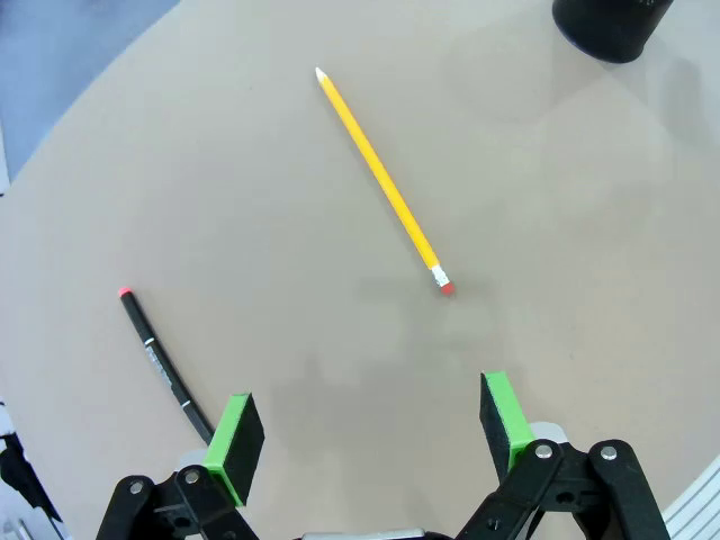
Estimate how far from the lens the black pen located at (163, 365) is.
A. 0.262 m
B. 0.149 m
A.
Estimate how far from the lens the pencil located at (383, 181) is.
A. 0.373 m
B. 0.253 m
B.
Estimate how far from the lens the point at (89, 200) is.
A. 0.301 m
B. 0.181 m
A.
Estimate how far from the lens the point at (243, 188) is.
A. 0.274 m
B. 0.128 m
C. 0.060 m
A.
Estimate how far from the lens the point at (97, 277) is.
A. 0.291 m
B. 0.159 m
A.
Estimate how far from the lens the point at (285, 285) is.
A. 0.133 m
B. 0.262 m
B.
